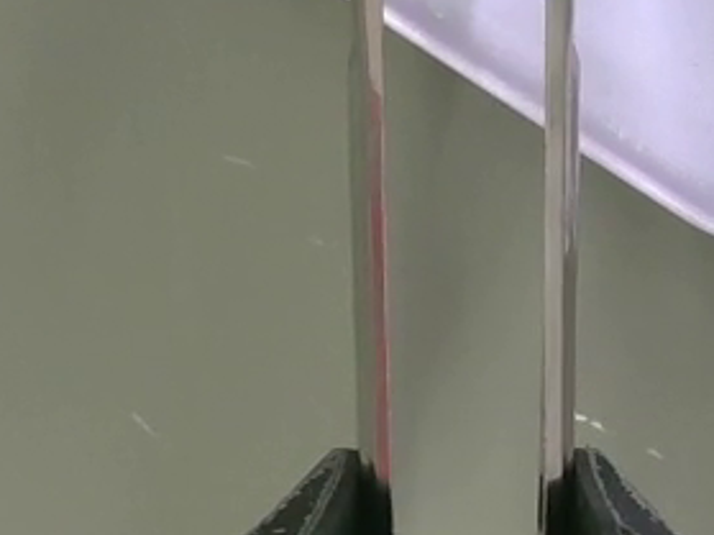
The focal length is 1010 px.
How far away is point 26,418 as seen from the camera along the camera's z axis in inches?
8.67

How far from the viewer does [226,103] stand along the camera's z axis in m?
0.21

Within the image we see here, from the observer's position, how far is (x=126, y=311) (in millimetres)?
216

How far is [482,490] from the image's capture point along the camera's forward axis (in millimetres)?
217

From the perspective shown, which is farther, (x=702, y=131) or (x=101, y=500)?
(x=101, y=500)

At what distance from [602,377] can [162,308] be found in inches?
3.70

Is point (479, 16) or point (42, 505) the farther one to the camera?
point (42, 505)

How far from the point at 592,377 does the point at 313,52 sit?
0.292ft

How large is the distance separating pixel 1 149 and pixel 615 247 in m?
0.13

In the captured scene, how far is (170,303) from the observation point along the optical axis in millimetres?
215

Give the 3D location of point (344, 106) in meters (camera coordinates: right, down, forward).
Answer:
(-0.002, -0.032, 0.206)

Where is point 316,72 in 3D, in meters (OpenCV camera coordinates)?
(-0.008, -0.039, 0.206)

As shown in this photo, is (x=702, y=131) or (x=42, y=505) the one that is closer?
(x=702, y=131)

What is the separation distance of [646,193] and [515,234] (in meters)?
0.03

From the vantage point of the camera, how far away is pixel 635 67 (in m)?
0.20

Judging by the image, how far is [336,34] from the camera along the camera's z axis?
0.20 meters

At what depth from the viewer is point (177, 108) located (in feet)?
0.68

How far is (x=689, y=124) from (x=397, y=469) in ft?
0.32

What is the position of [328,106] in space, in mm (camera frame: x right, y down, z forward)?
(-5, -32, 207)

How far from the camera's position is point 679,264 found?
207 millimetres

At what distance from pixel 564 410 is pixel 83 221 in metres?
0.11
